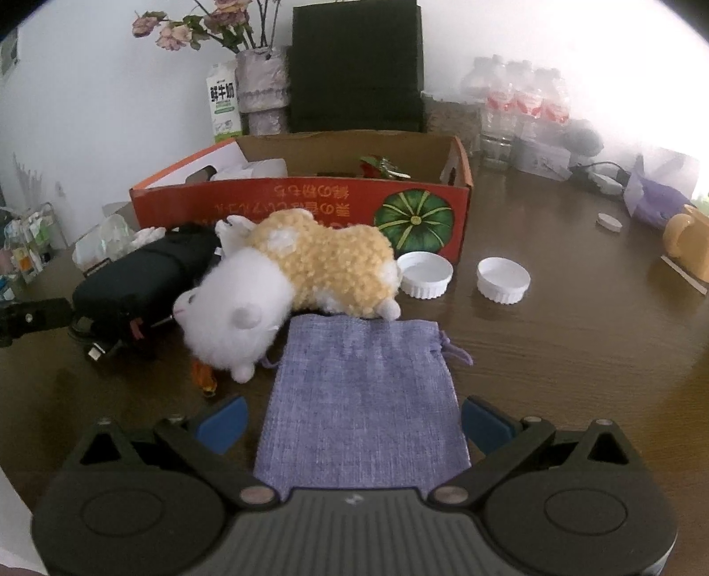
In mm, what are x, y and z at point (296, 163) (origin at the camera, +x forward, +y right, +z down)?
(464, -85, -186)

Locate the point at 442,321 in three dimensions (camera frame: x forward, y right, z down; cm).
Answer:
(21.2, 5.8, 2.1)

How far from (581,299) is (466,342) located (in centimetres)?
12.7

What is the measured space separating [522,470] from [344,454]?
0.084 metres

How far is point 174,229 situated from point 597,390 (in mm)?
370

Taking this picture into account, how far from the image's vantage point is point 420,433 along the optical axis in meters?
0.137

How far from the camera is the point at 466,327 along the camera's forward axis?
0.679 feet

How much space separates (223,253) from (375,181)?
126mm

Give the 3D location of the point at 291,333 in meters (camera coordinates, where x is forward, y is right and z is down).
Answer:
(0.190, -0.037, 0.026)

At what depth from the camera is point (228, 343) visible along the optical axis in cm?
15.7

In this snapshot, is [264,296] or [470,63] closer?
[264,296]

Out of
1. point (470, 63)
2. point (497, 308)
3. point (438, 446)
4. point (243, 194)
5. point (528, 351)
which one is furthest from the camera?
point (470, 63)

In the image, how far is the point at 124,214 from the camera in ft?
1.457

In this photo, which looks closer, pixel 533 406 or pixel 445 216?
pixel 533 406

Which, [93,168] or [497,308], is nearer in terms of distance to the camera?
[497,308]

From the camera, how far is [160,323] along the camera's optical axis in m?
0.207

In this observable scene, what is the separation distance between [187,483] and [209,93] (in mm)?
818

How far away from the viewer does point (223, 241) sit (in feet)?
0.757

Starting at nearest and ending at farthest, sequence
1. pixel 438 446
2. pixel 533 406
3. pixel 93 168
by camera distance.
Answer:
pixel 438 446 → pixel 533 406 → pixel 93 168

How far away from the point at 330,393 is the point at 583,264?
0.918 feet

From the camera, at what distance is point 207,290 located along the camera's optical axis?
170mm

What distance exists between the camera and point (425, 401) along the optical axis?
0.153 m

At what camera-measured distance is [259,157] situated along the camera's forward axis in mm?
469
